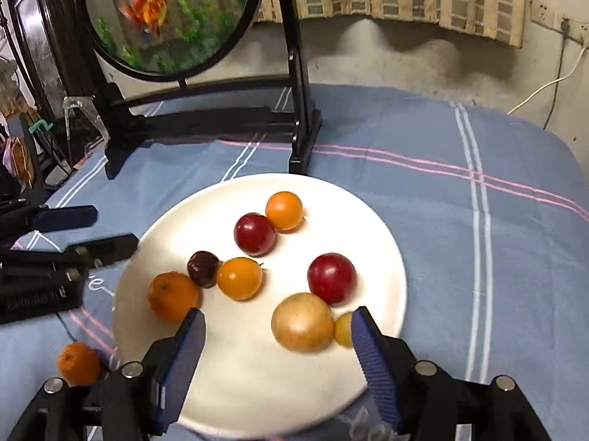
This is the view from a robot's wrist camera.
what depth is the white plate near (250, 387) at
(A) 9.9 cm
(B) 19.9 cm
(B) 19.9 cm
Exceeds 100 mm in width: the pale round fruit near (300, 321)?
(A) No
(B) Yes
(A) No
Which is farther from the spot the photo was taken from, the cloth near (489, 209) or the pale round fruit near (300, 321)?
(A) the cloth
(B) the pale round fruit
(A) the cloth
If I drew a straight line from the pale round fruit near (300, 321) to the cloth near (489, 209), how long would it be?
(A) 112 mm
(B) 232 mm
(B) 232 mm
